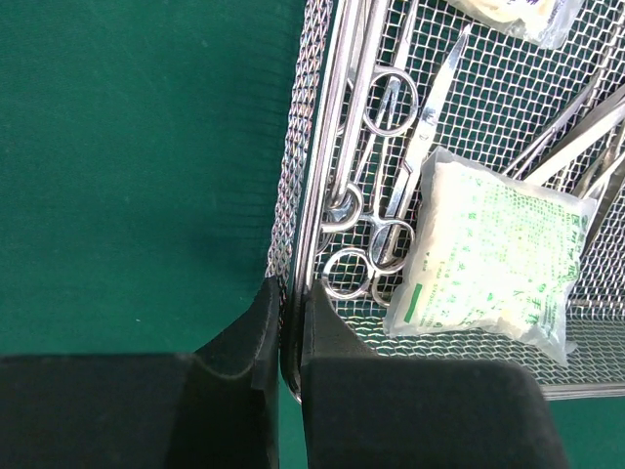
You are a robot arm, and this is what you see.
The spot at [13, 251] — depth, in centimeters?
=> It's roughly 14.9cm from the lens.
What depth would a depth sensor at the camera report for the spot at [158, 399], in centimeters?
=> I'd say 3.2cm.
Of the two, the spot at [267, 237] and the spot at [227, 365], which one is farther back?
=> The spot at [267, 237] is farther.
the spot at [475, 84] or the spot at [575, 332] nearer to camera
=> It looks like the spot at [475, 84] is nearer.
